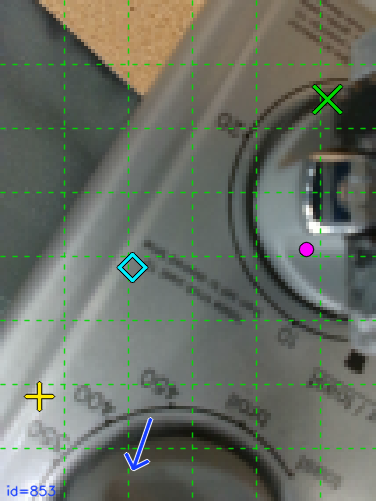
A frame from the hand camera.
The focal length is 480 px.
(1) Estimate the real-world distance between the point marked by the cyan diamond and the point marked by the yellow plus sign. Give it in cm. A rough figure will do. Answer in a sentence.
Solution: It's about 2 cm.
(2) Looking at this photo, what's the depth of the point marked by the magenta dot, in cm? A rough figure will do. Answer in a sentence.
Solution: The point marked by the magenta dot sits about 7 cm away.
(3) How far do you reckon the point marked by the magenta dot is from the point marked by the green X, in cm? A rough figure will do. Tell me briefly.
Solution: Just about 3 cm.
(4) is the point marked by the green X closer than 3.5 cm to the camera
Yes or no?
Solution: No.
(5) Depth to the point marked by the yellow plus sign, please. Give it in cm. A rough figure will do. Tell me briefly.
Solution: Somewhere near 7 cm.
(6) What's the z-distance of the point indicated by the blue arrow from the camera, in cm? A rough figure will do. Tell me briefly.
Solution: 7 cm from the camera.
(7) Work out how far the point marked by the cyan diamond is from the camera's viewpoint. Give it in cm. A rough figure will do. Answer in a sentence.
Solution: The depth is 7 cm.
